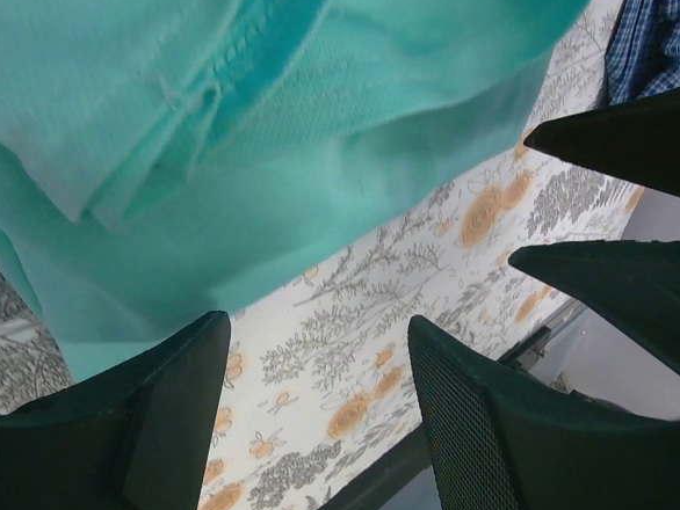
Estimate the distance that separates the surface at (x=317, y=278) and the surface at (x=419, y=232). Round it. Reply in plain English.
The surface at (x=317, y=278) and the surface at (x=419, y=232) are 3 in apart.
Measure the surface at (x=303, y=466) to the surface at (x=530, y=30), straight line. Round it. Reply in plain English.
The surface at (x=303, y=466) and the surface at (x=530, y=30) sit about 12 in from each other.
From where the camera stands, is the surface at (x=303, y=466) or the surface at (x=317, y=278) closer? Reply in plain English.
Between the surface at (x=303, y=466) and the surface at (x=317, y=278), the one that comes first in depth is the surface at (x=317, y=278).
